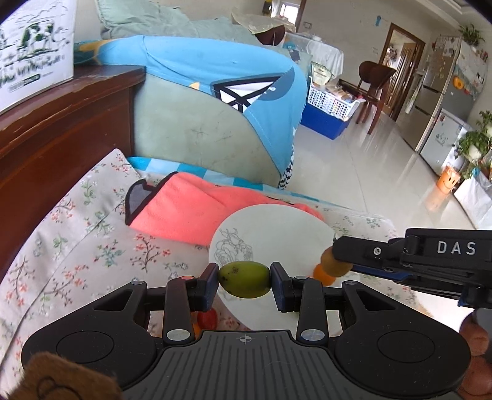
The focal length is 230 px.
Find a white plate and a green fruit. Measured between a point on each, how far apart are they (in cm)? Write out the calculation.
White plate: at (265, 234), depth ≈ 31.5 cm
Green fruit: at (246, 279), depth ≈ 12.6 cm
Gap in the image plane ≈ 2.7 cm
Depth gap = 31.5 - 12.6 = 18.9 cm
Total distance = √(gap in the image plane² + depth gap²) = √(2.7² + 18.9²) = 19.1 cm
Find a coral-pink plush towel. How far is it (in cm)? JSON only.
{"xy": [185, 209], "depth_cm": 30.1}
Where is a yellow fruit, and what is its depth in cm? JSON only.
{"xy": [335, 268], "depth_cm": 15.8}
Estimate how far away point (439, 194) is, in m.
1.594
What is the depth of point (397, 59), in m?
3.149
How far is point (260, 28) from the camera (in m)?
1.410
